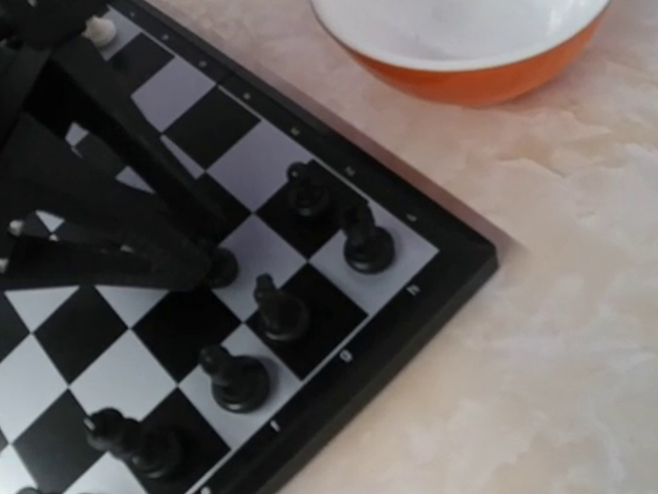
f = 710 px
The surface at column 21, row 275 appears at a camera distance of 21.4 cm.
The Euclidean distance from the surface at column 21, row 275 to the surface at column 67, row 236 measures 7.1 cm.
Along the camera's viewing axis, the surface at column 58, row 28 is 15.4 cm out.
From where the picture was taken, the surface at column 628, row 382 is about 22.1 cm away.
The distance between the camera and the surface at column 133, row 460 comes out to 20.9 cm.
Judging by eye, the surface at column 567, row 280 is 24.2 cm from the camera.
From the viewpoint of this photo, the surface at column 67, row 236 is 28.2 cm away.
